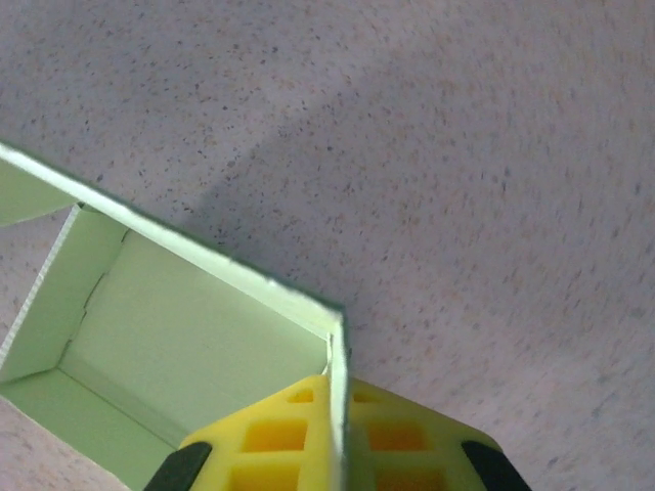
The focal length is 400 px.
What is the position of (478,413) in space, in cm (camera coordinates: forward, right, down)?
(22.1, 8.3, 9.1)

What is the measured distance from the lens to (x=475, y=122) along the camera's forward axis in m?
0.252

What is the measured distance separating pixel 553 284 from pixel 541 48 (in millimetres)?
155

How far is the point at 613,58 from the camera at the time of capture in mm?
256

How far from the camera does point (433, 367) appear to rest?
0.226 metres

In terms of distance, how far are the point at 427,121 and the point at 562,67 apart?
9.6 centimetres

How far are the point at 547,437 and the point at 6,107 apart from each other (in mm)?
394

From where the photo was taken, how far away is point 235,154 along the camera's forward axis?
25.4 centimetres

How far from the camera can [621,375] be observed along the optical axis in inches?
8.72

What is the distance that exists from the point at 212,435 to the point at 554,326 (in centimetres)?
22.0

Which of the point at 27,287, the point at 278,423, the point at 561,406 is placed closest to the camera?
the point at 278,423

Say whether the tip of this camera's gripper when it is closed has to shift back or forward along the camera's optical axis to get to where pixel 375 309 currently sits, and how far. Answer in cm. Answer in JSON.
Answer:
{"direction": "forward", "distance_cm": 14.0}

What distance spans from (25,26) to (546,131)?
1.178 feet

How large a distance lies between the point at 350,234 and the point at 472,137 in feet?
0.323

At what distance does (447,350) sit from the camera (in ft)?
0.747

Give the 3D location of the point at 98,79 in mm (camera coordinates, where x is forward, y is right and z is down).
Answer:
(268, -156, -115)

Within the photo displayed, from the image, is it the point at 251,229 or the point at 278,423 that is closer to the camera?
the point at 278,423

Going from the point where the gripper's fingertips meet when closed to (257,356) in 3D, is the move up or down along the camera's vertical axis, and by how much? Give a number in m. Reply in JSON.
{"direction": "down", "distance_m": 0.025}

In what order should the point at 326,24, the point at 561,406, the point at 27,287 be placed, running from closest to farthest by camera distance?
the point at 561,406
the point at 27,287
the point at 326,24

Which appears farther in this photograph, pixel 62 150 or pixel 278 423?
pixel 62 150

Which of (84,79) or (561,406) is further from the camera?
(84,79)

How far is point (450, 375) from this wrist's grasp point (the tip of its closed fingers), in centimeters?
15.3

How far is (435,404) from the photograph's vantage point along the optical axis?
223mm

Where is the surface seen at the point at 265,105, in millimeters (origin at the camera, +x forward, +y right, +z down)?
(260, -41, -93)

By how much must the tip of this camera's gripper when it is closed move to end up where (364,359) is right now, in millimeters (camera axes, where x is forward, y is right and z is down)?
(136, 19, 28)

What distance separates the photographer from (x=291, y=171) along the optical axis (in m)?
0.251

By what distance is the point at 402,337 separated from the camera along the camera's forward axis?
0.230 m
